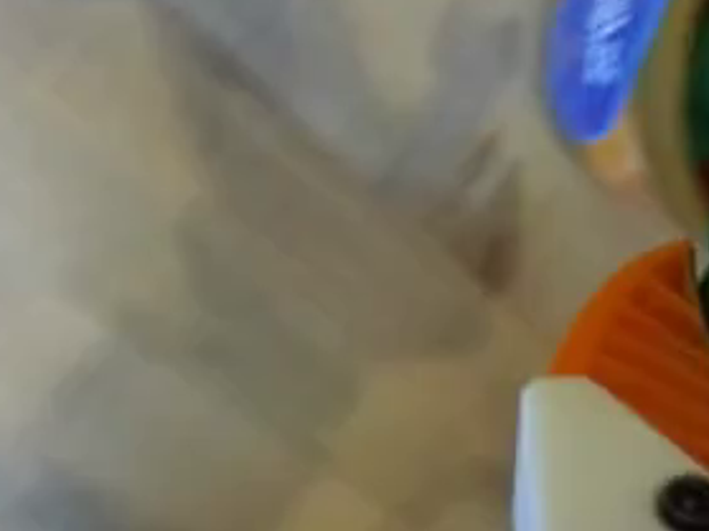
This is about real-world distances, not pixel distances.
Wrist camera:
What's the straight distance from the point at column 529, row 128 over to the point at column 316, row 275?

Roughly 0.100 m.

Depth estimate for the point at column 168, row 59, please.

Roughly 0.315 m.

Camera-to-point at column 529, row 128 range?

Roughly 0.355 m.

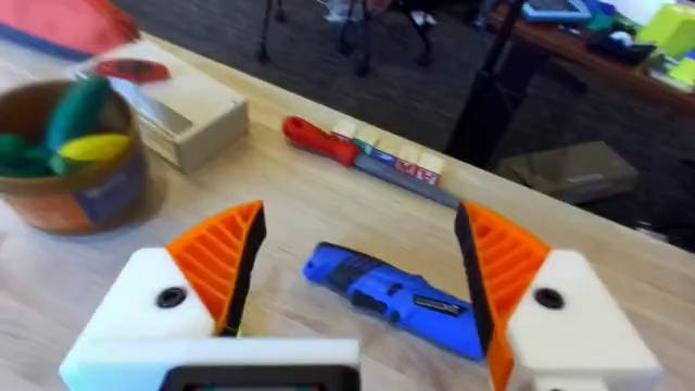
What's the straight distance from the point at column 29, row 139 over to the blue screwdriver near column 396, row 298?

Roughly 0.405 m.

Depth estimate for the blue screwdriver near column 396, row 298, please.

Roughly 0.371 m.

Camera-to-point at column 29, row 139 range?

Roughly 0.408 m.

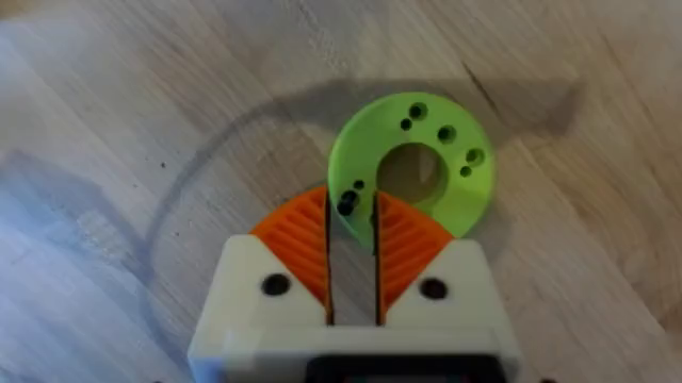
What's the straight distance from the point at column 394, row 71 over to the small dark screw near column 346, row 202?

Roughly 0.076 m.

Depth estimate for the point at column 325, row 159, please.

Roughly 0.222 m.

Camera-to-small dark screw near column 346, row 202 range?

Roughly 0.214 m.

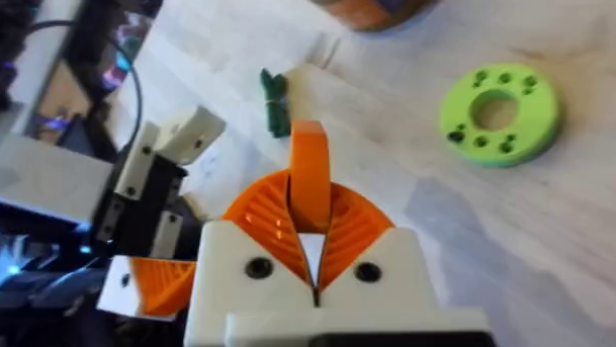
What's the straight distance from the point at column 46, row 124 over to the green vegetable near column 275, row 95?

Roughly 1.568 m.

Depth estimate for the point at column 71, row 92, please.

Roughly 1.477 m.

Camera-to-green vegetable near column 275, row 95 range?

Roughly 0.484 m.

